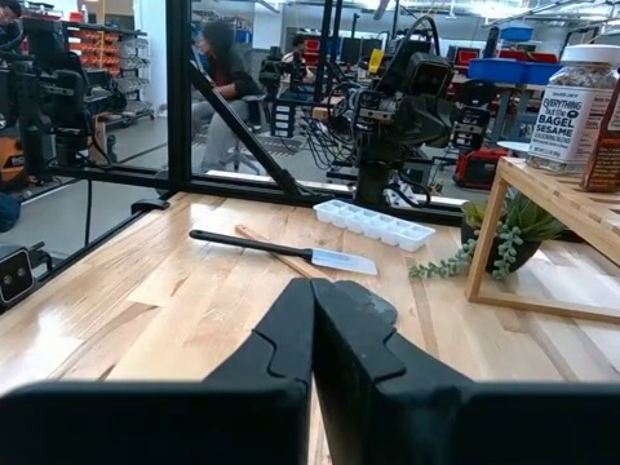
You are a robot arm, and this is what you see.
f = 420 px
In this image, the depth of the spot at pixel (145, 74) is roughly 157.1 inches.
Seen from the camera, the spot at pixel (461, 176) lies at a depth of 144.4 inches.
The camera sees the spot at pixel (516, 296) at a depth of 20.3 inches.
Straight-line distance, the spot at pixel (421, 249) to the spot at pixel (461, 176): 128.4 inches.
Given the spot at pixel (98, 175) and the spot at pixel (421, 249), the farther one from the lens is the spot at pixel (98, 175).
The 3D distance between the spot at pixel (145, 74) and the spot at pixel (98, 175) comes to 145.7 inches.
